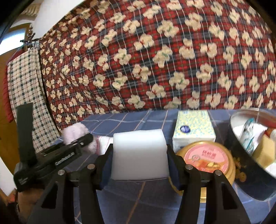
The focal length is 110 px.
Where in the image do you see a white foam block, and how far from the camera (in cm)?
[138, 155], 10.0 cm

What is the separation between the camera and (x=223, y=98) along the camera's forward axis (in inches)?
13.19

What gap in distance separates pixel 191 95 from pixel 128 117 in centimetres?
27.3

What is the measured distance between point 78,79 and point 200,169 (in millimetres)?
617

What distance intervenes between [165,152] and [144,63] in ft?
1.156

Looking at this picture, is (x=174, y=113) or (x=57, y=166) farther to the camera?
(x=174, y=113)

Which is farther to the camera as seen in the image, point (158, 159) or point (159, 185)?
point (159, 185)

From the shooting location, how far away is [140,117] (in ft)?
1.415

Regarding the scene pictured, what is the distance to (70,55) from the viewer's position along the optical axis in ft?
1.398

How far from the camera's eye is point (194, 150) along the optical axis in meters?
0.153

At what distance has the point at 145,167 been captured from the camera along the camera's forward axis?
9.3 cm

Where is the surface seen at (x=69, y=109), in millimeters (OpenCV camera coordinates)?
(-515, -69, 663)

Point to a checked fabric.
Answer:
[24,86]

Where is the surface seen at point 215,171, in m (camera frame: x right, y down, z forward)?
(0.062, 0.043, 0.062)

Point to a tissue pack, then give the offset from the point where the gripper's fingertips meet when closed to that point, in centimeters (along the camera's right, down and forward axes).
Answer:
(192,125), offset (12.0, -2.1, 8.7)

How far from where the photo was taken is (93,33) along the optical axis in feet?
1.146

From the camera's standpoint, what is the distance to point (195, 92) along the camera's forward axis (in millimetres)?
365

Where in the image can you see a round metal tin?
[248, 175]

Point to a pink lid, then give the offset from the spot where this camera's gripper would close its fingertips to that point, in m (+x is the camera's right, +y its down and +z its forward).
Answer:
(207, 158), offset (0.103, 0.025, 0.001)

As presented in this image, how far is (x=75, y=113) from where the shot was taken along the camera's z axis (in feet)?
2.176

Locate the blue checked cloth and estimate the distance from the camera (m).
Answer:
(134, 203), 0.136 m

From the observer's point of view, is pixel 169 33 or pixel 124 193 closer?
pixel 124 193

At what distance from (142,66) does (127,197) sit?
403mm
